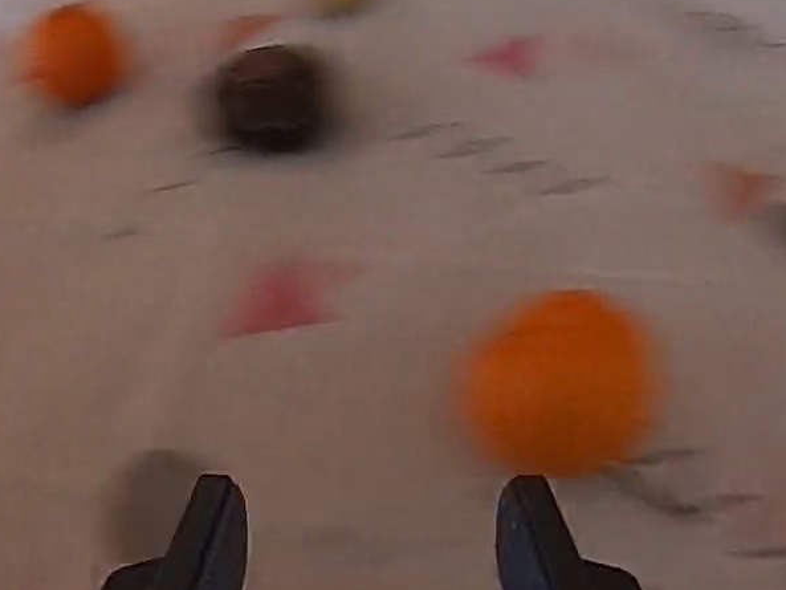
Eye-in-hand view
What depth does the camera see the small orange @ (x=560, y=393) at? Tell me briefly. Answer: Seen from the camera, the small orange @ (x=560, y=393) lies at a depth of 6.1 inches.
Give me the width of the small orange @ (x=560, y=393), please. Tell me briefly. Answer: The small orange @ (x=560, y=393) is roughly 1.6 inches across.
